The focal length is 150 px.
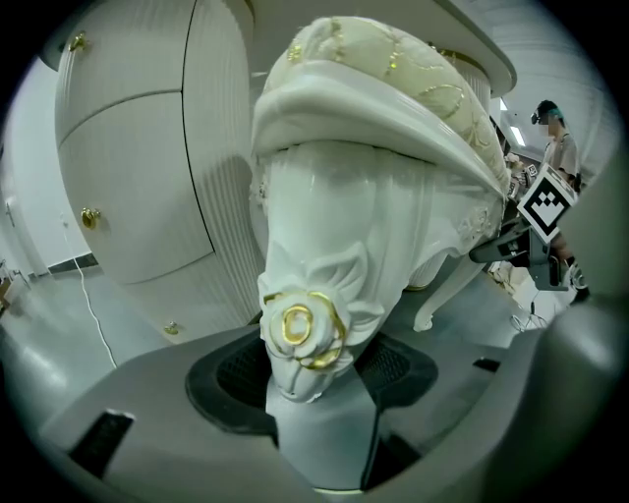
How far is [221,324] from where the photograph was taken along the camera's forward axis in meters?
0.293

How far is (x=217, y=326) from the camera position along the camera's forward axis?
0.944 ft

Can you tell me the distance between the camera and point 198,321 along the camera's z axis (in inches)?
10.00
